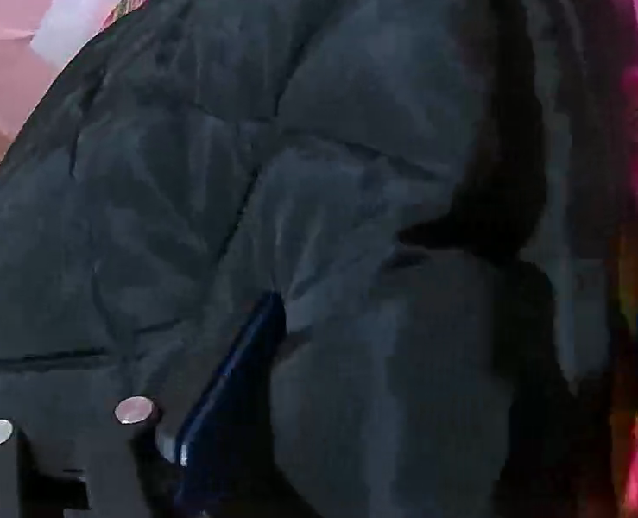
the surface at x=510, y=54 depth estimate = 0.114 m
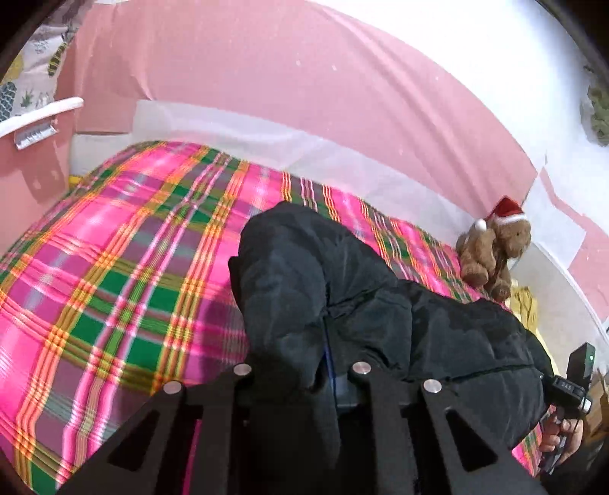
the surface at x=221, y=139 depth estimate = 0.637 m
